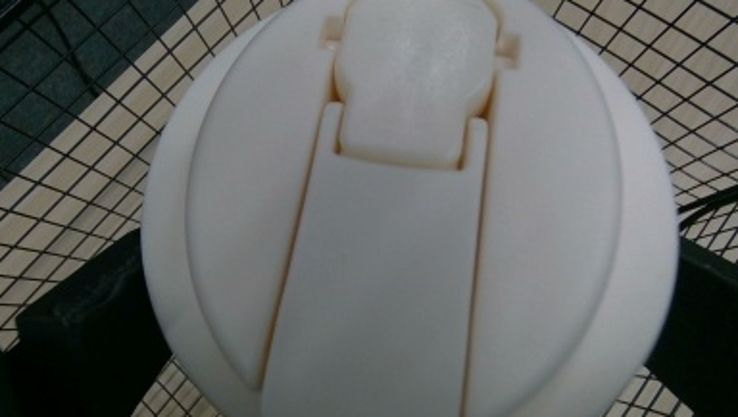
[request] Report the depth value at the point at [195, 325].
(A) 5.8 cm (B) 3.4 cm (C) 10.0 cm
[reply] A
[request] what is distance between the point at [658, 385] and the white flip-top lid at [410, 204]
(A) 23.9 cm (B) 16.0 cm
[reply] A
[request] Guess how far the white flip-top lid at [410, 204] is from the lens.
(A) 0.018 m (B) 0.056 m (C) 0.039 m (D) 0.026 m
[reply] B
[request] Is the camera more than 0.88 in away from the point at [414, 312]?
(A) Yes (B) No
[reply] A
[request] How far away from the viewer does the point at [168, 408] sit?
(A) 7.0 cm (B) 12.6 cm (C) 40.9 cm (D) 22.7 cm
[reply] D
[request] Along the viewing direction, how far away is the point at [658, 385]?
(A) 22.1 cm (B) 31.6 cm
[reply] A
